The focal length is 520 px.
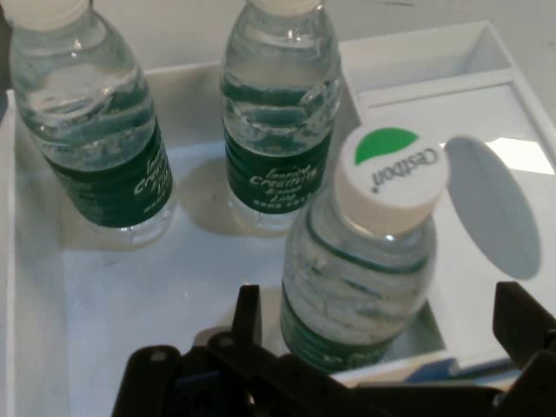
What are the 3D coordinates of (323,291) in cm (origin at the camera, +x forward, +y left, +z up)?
(19.4, -1.7, -3.1)

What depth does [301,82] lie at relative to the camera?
227 mm

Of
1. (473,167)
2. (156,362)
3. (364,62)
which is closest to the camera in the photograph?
(156,362)

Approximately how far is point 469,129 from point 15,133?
0.253 m

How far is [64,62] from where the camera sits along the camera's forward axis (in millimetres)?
211

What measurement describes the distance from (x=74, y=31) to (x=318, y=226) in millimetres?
121

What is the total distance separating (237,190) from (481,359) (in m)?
0.157

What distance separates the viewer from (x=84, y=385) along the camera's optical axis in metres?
0.296

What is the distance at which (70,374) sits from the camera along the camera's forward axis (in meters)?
0.298

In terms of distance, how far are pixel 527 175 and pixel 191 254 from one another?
20.2 centimetres

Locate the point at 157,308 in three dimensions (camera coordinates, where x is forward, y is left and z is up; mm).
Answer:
(319, 73, -61)

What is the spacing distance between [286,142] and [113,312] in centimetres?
15.3

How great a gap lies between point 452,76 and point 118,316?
0.880ft

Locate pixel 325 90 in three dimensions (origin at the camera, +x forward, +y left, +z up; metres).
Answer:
(0.236, -0.021, 0.053)

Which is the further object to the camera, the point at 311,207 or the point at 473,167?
the point at 473,167

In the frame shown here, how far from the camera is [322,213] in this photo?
17.4 cm

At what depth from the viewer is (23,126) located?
0.306 m

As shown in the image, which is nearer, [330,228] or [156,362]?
[156,362]

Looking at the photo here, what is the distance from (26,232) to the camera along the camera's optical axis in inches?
10.88

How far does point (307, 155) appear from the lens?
0.879 feet

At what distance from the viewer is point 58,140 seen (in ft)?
0.769

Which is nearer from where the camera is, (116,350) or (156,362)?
(156,362)

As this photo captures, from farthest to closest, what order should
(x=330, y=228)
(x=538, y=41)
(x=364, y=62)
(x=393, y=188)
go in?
(x=538, y=41)
(x=364, y=62)
(x=330, y=228)
(x=393, y=188)
